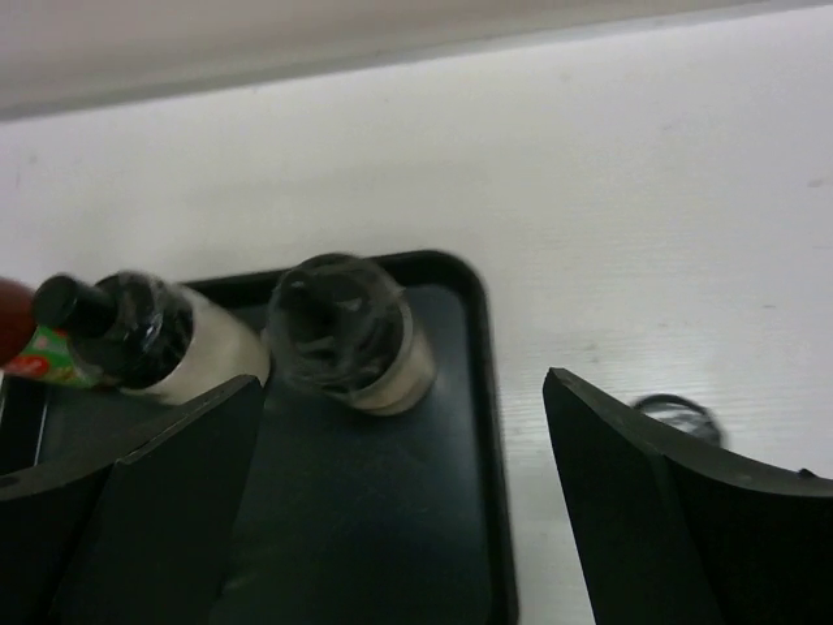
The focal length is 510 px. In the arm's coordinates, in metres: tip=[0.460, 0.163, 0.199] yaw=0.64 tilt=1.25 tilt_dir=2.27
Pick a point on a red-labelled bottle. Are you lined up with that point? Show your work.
Red-labelled bottle: at (33, 350)
Spot straight below the gripper: (467, 452)
Gap right in the image ≈ -0.241 m
Gap up in the image ≈ 0.055 m
Image right, in the arm's axes = (cos(yaw), sin(yaw)) = (cos(0.64), sin(0.64)) = (0.802, 0.597)
Image up, in the arm's axes = (-sin(yaw), cos(yaw)) = (-0.597, 0.802)
Move = gap right × image right + gap up × image up = -0.241 × (0.802, 0.597) + 0.055 × (-0.597, 0.802) = (-0.226, -0.100) m
Goal = tip + move = (0.460, 0.163) + (-0.226, -0.100) = (0.234, 0.063) m
Distance to move = √((-0.226)² + (-0.100)²) = 0.247 m
Lined up (within 0.02 m)? 0.247 ≥ 0.02, so no
